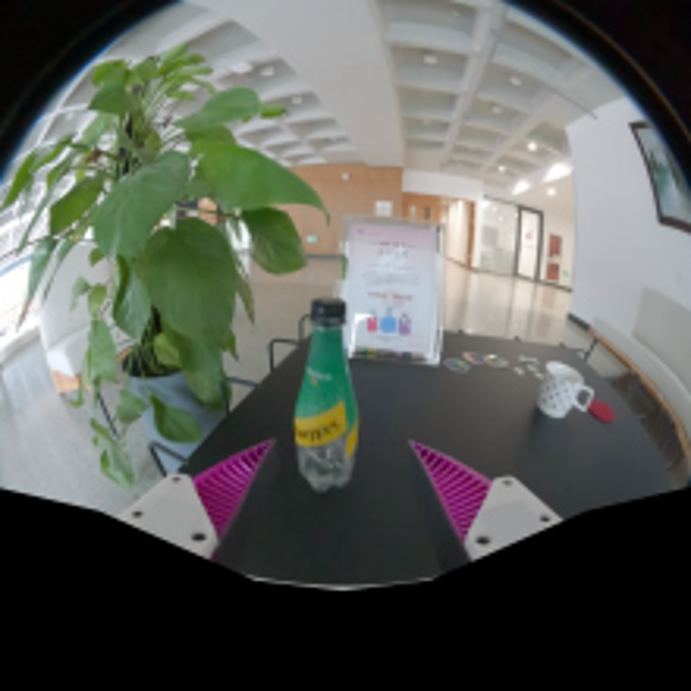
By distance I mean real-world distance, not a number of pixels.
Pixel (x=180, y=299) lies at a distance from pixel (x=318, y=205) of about 0.259 m.
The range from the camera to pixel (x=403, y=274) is 0.599 m.
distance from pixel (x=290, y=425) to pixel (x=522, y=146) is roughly 6.142 m
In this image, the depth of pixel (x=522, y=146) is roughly 3.328 m.
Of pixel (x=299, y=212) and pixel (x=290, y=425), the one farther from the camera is pixel (x=299, y=212).
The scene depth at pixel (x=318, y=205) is 0.363 m.
